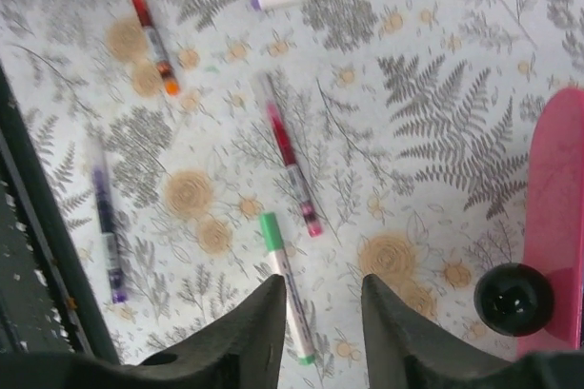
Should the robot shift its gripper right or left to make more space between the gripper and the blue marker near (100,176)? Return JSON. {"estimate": "right"}
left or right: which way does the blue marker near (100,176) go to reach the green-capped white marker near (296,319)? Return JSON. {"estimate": "right"}
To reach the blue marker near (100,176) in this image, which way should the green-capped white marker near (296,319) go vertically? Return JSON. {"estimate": "up"}
